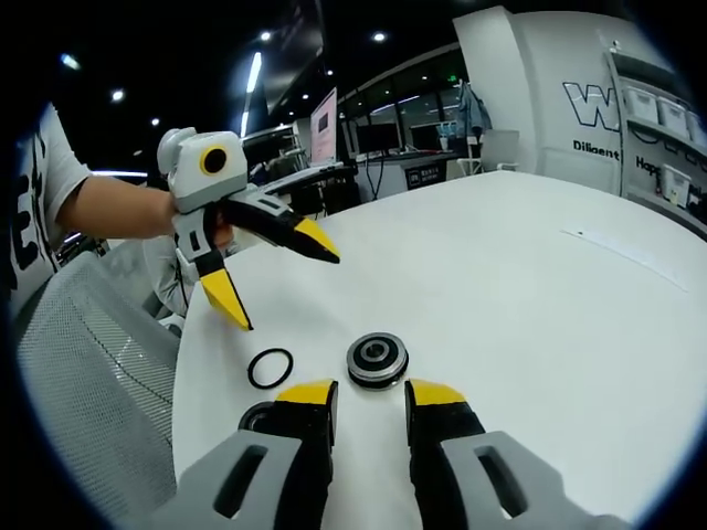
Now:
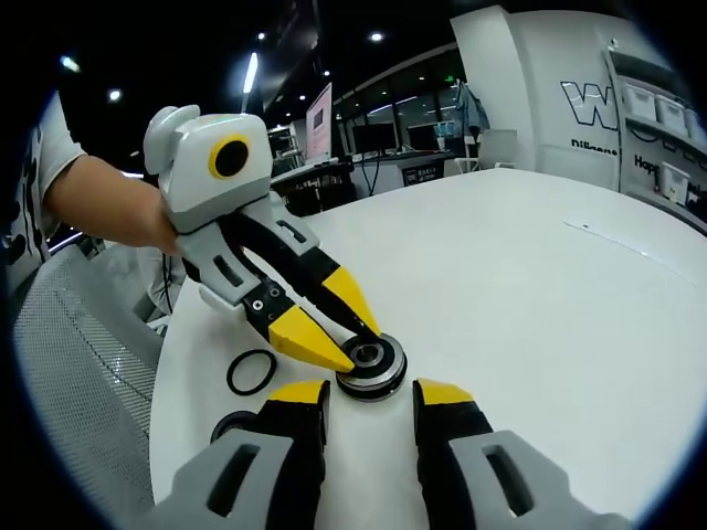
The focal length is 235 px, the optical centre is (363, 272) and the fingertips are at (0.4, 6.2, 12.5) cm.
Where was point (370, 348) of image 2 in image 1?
[377, 345]
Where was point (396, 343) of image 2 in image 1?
[399, 342]
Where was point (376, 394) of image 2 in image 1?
[382, 384]
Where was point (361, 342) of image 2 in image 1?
[370, 340]
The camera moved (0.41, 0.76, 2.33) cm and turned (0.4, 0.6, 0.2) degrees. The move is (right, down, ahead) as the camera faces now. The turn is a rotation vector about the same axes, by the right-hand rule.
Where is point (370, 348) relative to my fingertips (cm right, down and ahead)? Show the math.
Match in image 1: (377, 345)
Lens distortion: small
Corrected for the turn = (377, 345) rotated by (-0.4, -0.6, -0.2) degrees = (375, 347)
Shift in x = 375 - 370 = 5 px, too small to triangulate
Depth by eye: about 13.1 cm
Right of the camera: about 0.4 cm
Down from the camera: about 4.4 cm
Offset = (right, down, depth) - fingertips = (0.4, 4.4, 13.1) - (0.4, 6.2, 12.5) = (0.0, -1.8, 0.6) cm
Would the fingertips close on that exact spot? maybe
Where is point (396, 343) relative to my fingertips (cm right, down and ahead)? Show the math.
Match in image 1: (399, 342)
Lens distortion: small
Corrected for the turn = (399, 342) rotated by (-0.4, -0.6, -0.2) degrees = (397, 344)
Shift in x = 397 - 396 = 1 px, too small to triangulate
Depth by eye: about 13.2 cm
Right of the camera: about 1.9 cm
Down from the camera: about 4.2 cm
Offset = (right, down, depth) - fingertips = (1.9, 4.2, 13.2) - (0.4, 6.2, 12.5) = (1.5, -2.0, 0.7) cm
Would the fingertips close on that exact spot? no
